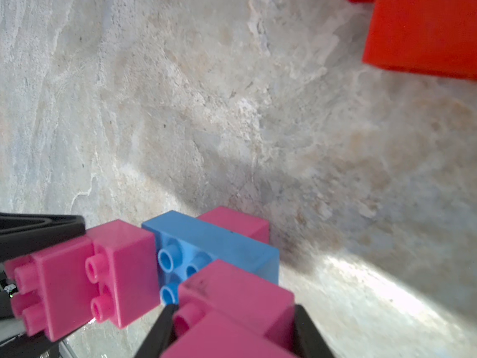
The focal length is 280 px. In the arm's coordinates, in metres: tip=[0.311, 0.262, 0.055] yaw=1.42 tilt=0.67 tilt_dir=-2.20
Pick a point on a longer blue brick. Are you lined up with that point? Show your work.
Longer blue brick: pixel (189, 241)
Going straight down, the gripper lands at: (295, 264)
Error right in the picture ≈ -0.030 m
Error up in the picture ≈ 0.016 m
Picture right, in the arm's axes = (cos(yaw), sin(yaw)) = (cos(1.42), sin(1.42)) = (0.150, 0.989)
Picture up, in the arm's axes = (-sin(yaw), cos(yaw)) = (-0.989, 0.150)
Move = error right × picture right + error up × picture up = -0.030 × (0.150, 0.989) + 0.016 × (-0.989, 0.150) = (-0.020, -0.027) m
Goal = tip + move = (0.311, 0.262) + (-0.020, -0.027) = (0.291, 0.235) m
Length of the move = √((-0.020)² + (-0.027)²) = 0.034 m
Lined up (within 0.02 m)? 0.034 ≥ 0.02, so no
